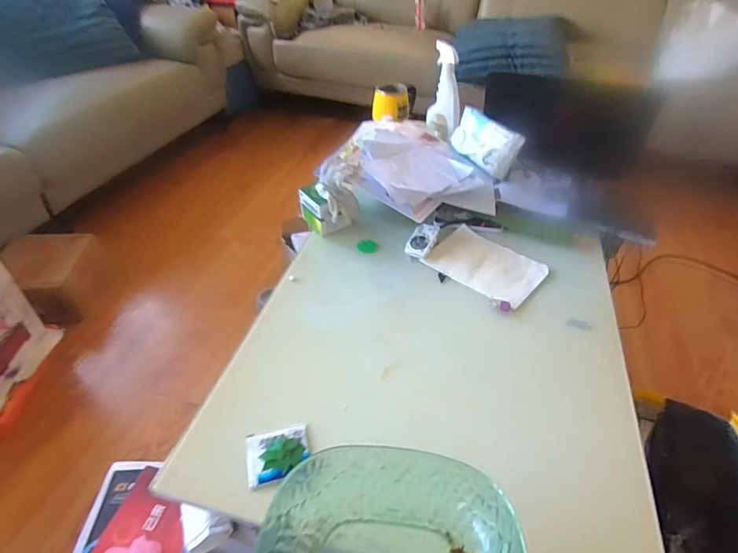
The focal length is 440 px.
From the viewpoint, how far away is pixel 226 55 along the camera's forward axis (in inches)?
78.01

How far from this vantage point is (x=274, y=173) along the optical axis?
6.186 feet

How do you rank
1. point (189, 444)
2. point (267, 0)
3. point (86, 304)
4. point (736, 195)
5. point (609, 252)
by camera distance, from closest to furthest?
point (189, 444) → point (609, 252) → point (86, 304) → point (736, 195) → point (267, 0)

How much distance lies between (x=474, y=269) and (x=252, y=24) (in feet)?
5.92

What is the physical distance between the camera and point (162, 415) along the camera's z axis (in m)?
1.05

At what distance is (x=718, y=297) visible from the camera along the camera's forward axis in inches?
52.69

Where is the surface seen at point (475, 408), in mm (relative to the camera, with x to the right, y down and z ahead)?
(159, 195, 654)

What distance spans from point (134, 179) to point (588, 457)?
1.83 metres

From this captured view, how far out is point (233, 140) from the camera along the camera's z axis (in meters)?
2.08

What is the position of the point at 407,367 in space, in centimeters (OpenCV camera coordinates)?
(6.0, 14.2, 69.1)

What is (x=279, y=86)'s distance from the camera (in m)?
2.14

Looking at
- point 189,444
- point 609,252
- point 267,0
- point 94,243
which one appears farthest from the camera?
point 267,0

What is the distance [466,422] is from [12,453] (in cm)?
99.2

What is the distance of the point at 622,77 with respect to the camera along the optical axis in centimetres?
188.8

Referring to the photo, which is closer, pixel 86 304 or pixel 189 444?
pixel 189 444

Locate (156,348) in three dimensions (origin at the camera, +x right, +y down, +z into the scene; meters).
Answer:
(-0.581, 0.196, 1.203)

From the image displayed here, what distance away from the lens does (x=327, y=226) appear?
0.93m

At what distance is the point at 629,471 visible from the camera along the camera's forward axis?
0.55m

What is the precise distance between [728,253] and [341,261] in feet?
4.51

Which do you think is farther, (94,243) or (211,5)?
(211,5)

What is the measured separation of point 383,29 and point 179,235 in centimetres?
138.5

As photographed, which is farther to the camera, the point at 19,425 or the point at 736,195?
the point at 736,195

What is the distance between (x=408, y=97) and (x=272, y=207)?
70.2cm
